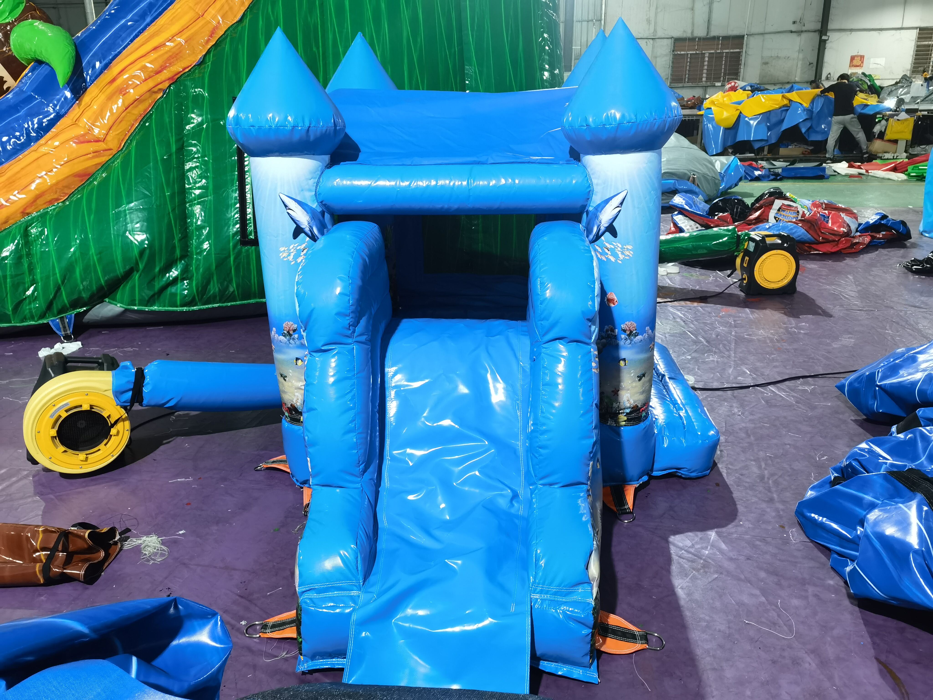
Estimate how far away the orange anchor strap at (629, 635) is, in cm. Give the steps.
Edge pixels: (597, 625), (664, 647)
Physical span ≈ 16.0 cm
Span in the image = √((664 − 597)² + (647 − 625)²) = 71 px
Focal length ≈ 730 px
Depth = focal length × physical span ÷ span in the image = 730 × 16.0 ÷ 71 = 164.5 cm
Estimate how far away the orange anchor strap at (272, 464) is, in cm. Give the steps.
Edge pixels: (254, 468), (290, 471)
Physical span ≈ 12.5 cm
Span in the image = √((290 − 254)² + (471 − 468)²) = 36 px
Depth = focal length × physical span ÷ span in the image = 730 × 12.5 ÷ 36 = 253.5 cm
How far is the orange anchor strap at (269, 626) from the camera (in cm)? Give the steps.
Edge pixels: (245, 626), (296, 625)
Physical span ≈ 12.2 cm
Span in the image = √((296 − 245)² + (626 − 625)²) = 51 px
Depth = focal length × physical span ÷ span in the image = 730 × 12.2 ÷ 51 = 174.6 cm
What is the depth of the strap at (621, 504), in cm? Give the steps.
Edge pixels: (624, 484), (624, 523)
Physical span ≈ 11.7 cm
Span in the image = 523 − 484 = 39 px
Depth = focal length × physical span ÷ span in the image = 730 × 11.7 ÷ 39 = 219.0 cm
